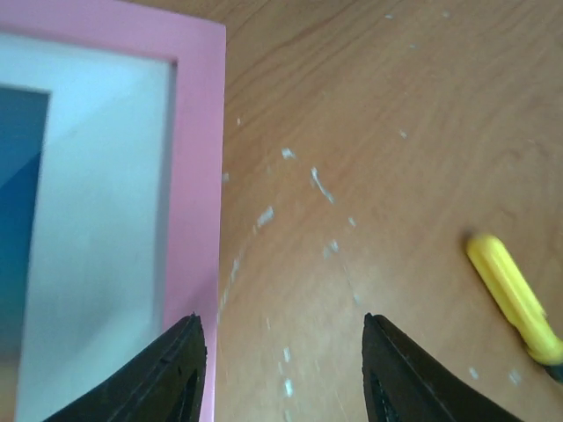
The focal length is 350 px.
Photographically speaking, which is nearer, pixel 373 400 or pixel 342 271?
pixel 373 400

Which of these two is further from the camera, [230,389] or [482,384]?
[482,384]

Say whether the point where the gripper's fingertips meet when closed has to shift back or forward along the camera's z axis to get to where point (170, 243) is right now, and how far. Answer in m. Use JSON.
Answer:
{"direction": "forward", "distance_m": 0.043}

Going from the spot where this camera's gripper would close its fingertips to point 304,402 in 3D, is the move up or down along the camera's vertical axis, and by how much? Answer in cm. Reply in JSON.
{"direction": "down", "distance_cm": 5.5}

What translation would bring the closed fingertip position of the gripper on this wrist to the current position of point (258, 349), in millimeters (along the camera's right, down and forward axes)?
(-11, 28, 62)

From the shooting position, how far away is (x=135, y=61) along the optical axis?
0.471 feet

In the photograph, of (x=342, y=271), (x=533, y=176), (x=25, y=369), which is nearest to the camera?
(x=25, y=369)

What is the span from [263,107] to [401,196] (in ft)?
0.301

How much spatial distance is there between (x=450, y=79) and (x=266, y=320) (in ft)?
0.625

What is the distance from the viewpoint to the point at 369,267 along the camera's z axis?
7.17 inches

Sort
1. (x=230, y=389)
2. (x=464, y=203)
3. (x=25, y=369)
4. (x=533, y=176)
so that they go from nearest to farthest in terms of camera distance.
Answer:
(x=25, y=369)
(x=230, y=389)
(x=464, y=203)
(x=533, y=176)

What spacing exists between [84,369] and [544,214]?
0.282 meters

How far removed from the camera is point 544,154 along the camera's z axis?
9.54 inches

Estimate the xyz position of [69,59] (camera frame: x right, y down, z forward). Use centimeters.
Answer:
(-8.3, -6.1, 13.5)

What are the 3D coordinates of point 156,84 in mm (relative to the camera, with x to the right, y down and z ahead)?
(-52, -54, 145)

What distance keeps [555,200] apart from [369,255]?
0.524ft

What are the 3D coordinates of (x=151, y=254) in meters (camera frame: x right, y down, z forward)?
(-0.050, 0.017, 0.136)

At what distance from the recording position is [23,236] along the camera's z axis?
0.401 ft

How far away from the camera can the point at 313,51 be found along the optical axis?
7.44 inches

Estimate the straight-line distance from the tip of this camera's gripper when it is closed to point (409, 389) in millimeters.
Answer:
40

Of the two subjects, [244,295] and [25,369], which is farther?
[244,295]

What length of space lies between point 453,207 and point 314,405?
0.137m

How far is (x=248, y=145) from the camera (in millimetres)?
169

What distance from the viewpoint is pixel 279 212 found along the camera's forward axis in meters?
0.169

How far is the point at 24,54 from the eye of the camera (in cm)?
13.0

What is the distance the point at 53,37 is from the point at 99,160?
0.052 m

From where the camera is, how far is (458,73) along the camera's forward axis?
0.737 feet
